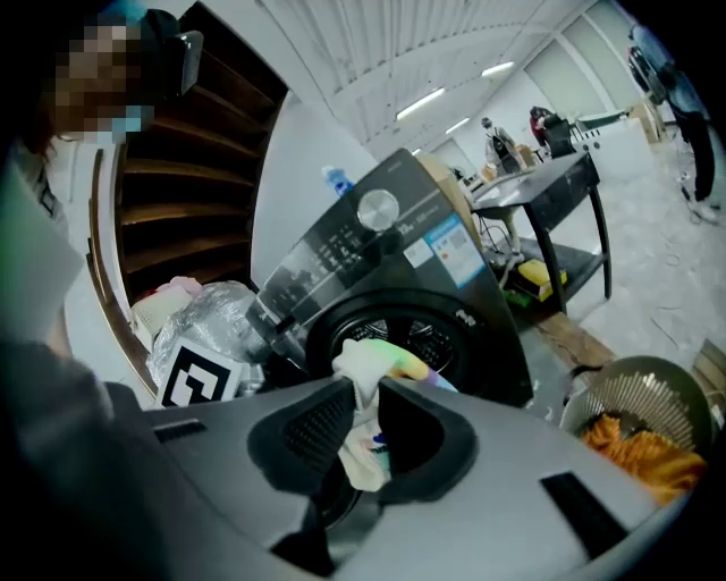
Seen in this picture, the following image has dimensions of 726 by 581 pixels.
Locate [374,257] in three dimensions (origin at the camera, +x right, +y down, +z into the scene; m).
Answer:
(0.015, -0.060, 0.285)

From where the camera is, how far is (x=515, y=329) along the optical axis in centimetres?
30.3

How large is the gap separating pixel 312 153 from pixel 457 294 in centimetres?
178.5

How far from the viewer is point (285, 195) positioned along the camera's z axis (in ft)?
4.558

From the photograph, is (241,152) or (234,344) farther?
(241,152)

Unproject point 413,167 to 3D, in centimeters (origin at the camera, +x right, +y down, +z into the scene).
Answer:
(7.5, -19.7, 23.0)

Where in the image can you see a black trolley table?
[545, 215]

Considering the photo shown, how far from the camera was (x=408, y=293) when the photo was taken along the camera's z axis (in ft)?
0.998

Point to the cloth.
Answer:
(364,360)

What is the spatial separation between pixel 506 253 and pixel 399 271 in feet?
3.563

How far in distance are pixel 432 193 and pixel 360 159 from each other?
5.662ft

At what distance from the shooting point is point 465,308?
0.971 ft

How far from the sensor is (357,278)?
30.6 cm

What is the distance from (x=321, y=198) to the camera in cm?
145.2

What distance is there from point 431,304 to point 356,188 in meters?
0.243

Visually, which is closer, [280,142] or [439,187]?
[439,187]

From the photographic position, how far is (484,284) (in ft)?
0.892

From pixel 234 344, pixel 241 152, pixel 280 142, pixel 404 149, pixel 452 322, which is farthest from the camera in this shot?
pixel 280 142

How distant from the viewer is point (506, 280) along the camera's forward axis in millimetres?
892

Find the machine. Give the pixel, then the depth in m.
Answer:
(391,244), 0.273 m
